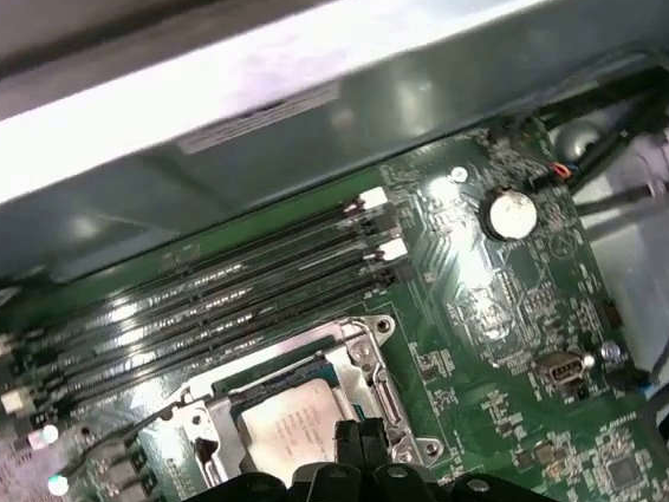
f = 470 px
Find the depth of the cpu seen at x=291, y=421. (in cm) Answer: 18.3 cm
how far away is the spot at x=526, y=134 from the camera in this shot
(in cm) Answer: 19.9 cm
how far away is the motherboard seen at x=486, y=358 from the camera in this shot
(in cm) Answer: 19.8 cm
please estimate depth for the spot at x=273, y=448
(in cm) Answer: 18.2 cm
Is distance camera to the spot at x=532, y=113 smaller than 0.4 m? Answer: Yep
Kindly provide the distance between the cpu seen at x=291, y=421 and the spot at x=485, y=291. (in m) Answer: 0.096 m
